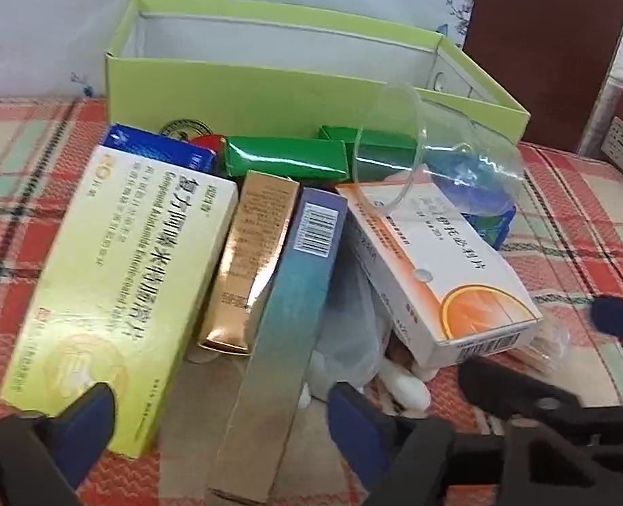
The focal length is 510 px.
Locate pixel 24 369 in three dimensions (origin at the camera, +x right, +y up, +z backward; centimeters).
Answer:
(-11.2, -4.6, -17.2)

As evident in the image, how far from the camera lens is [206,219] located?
196 millimetres

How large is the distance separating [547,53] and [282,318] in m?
0.443

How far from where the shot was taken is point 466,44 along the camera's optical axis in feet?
1.453

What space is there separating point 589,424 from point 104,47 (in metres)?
0.421

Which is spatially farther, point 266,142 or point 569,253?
point 569,253

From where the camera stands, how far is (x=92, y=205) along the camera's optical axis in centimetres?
19.2

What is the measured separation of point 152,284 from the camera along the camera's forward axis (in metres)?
0.187

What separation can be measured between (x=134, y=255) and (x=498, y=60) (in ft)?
1.389

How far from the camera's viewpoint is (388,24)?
41.1cm

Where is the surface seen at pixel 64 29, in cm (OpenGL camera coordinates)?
(-19.8, 19.1, -35.6)

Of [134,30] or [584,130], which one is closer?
[134,30]

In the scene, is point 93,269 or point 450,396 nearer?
point 93,269

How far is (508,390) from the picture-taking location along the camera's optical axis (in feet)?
0.501

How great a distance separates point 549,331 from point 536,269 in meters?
0.082

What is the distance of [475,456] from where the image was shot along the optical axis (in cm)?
9.1

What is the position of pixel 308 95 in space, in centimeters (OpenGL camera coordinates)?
(0.0, 9.0, -28.0)

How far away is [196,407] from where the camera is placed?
0.207m

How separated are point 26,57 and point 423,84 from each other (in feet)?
1.182

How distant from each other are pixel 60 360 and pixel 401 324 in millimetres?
141

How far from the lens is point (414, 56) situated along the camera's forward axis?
432 millimetres

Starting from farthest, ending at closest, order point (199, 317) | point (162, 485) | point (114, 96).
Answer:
point (114, 96) → point (199, 317) → point (162, 485)

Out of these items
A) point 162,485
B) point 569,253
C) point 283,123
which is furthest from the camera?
point 569,253
